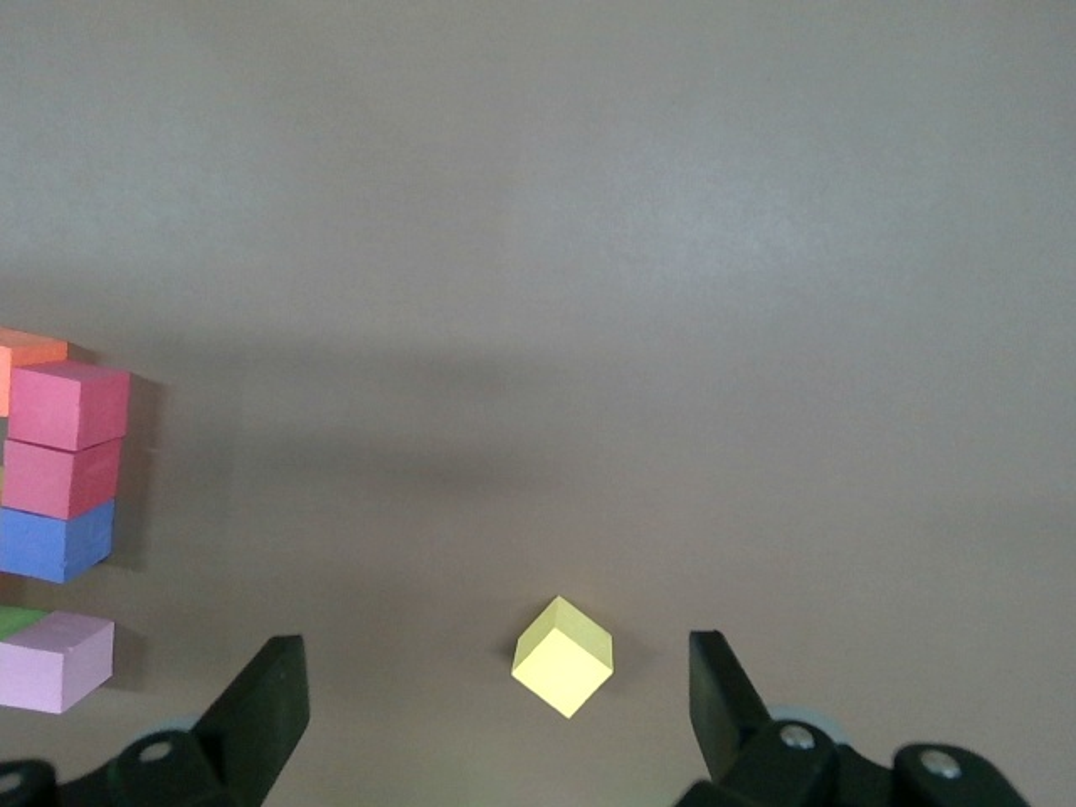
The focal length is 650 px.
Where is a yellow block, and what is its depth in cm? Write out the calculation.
Position in the image: (562, 663)
Opposite edges: (536, 694), (592, 621)
Size in pixels = √((592 − 536)² + (694 − 621)²) = 92 px
True size ≈ 7.9 cm
Depth = focal length × true size / size in pixels = 650 × 7.9 / 92 = 55.8 cm
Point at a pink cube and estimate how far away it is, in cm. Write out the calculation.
Position in the image: (58, 659)
Opposite edges: (57, 612), (57, 712)
Size in pixels = 712 − 612 = 100 px
True size ≈ 9.1 cm
Depth = focal length × true size / size in pixels = 650 × 9.1 / 100 = 59.1 cm
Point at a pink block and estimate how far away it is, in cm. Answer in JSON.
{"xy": [69, 404], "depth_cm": 52.5}
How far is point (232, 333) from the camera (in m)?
0.57
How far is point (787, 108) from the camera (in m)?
0.50
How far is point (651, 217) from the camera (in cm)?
52.5
